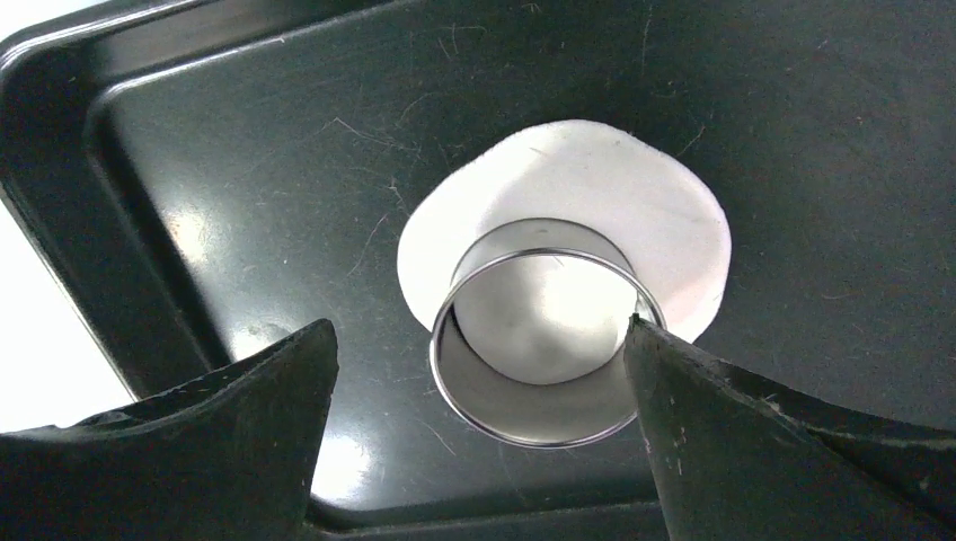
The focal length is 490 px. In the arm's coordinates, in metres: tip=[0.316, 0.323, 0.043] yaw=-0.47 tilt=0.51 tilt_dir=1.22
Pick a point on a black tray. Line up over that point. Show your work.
Black tray: at (233, 132)
Spot straight below the gripper: (484, 301)
Gap right in the image ≈ -0.082 m
Gap up in the image ≈ 0.056 m
Image right, in the arm's axes = (cos(yaw), sin(yaw)) = (cos(-0.47), sin(-0.47)) = (0.892, -0.453)
Image up, in the arm's axes = (-sin(yaw), cos(yaw)) = (0.453, 0.892)
Move = gap right × image right + gap up × image up = -0.082 × (0.892, -0.453) + 0.056 × (0.453, 0.892) = (-0.048, 0.087) m
Target = tip + move = (0.316, 0.323) + (-0.048, 0.087) = (0.268, 0.410) m
Length of the move = √((-0.048)² + 0.087²) = 0.099 m
Lined up already (within 0.02 m)? 0.099 ≥ 0.02, so no
